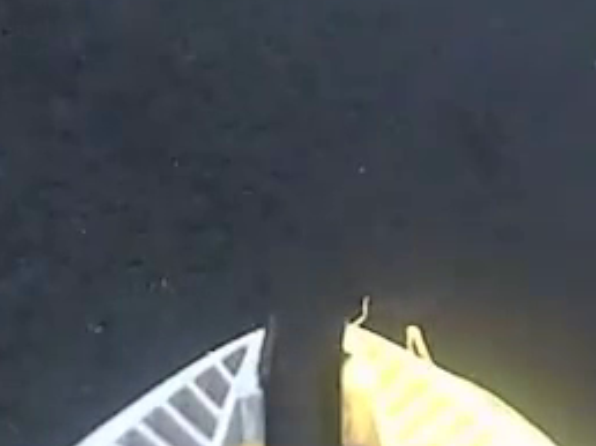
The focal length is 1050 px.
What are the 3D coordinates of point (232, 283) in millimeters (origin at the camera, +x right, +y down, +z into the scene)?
(-14, 13, 230)

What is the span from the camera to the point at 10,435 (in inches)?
7.54

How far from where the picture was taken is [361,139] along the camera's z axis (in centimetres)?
26.8

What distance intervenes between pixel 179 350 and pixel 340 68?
0.097m

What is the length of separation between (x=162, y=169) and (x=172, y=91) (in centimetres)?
2.3

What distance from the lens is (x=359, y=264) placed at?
9.80 inches

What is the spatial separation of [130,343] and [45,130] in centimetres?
5.0

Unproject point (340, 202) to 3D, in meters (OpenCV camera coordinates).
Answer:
(0.010, -0.005, 0.255)

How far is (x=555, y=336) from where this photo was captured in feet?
0.872

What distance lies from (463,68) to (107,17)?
106mm

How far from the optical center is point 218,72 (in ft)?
0.845

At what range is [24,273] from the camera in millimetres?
208

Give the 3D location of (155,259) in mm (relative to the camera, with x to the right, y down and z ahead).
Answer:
(-30, 8, 223)

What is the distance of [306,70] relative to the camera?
272mm

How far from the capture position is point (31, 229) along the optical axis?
0.213 meters

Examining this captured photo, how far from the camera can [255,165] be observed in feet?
0.814

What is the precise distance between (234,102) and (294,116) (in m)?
0.016
